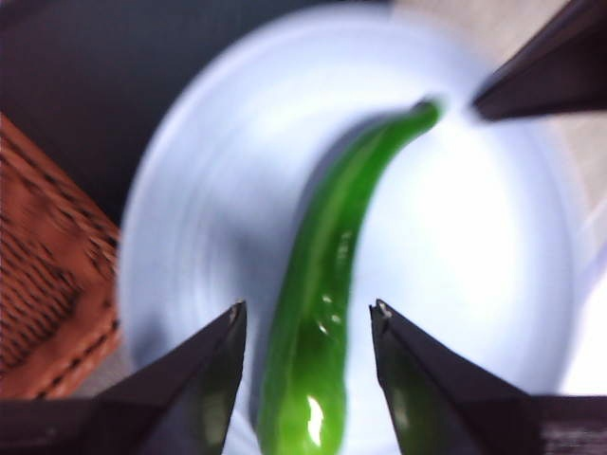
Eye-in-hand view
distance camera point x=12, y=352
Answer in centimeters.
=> Approximately 23.7 centimeters
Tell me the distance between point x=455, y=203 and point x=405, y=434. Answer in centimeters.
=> Approximately 15.6 centimeters
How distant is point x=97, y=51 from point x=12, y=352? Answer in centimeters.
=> Approximately 18.7 centimeters
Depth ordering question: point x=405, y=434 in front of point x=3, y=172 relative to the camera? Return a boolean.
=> True
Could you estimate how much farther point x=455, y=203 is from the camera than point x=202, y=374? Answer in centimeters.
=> Approximately 13.3 centimeters
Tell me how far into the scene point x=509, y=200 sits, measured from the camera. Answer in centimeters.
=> Approximately 22.9 centimeters
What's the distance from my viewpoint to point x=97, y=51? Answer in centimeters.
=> Approximately 27.5 centimeters
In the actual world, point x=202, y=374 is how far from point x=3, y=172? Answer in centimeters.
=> Approximately 18.9 centimeters
